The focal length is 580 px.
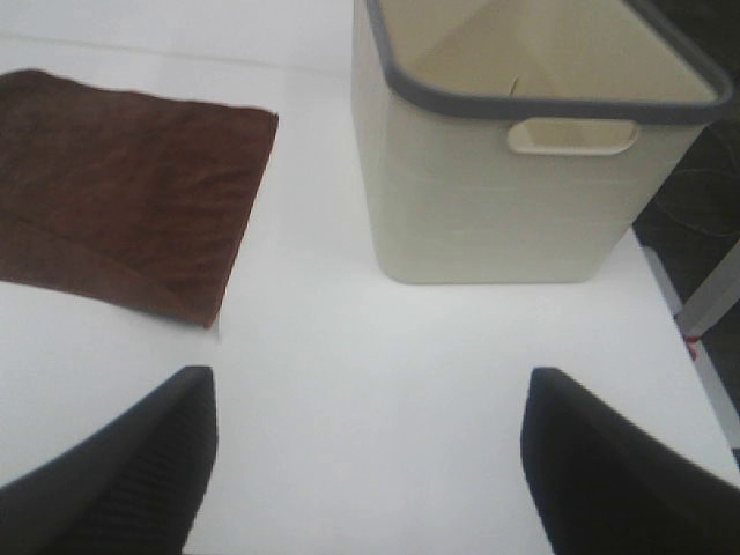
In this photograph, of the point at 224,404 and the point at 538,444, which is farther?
the point at 224,404

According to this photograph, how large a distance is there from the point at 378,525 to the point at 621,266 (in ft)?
0.951

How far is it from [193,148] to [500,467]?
0.347 m

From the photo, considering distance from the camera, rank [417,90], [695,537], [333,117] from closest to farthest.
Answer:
[695,537] → [417,90] → [333,117]

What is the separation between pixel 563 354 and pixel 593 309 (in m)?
0.055

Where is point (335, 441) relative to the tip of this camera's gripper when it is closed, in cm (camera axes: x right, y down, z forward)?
(-2.0, 7.3, 21.0)

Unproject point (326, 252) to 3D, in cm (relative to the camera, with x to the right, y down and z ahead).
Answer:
(-3.3, -0.4, 44.1)

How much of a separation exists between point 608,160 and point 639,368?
14.9cm

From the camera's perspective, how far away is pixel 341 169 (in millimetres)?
525

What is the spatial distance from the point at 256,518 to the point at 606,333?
0.264 m

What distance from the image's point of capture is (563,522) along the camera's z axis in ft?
0.333

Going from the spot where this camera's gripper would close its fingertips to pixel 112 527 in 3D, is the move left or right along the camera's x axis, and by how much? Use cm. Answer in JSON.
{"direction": "left", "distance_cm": 3.3}

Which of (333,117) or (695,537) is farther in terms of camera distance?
(333,117)

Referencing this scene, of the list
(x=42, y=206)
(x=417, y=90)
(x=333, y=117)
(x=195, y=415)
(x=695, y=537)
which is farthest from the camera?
(x=333, y=117)

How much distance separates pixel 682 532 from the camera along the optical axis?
0.066 meters

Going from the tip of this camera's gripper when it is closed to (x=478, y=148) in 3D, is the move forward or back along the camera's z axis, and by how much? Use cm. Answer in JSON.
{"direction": "forward", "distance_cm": 19.7}

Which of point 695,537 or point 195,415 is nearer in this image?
point 695,537

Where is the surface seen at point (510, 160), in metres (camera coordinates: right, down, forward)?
(0.079, -0.055, 0.327)

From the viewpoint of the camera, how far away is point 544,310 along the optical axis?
0.421 m

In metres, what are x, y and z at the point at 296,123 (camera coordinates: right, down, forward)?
(-0.074, -0.135, 0.579)

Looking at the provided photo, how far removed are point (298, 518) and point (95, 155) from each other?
0.332 metres

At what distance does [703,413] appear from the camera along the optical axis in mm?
371

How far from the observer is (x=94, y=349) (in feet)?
1.181

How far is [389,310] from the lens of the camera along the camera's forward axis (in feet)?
1.334

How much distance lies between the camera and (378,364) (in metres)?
0.372

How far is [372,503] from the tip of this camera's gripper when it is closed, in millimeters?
210

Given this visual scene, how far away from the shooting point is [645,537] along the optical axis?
74 mm
